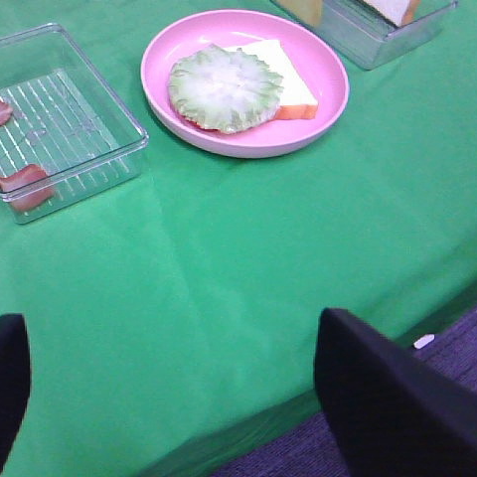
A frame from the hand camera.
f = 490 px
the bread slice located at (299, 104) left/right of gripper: Right
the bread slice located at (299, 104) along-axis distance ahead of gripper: 390 millimeters
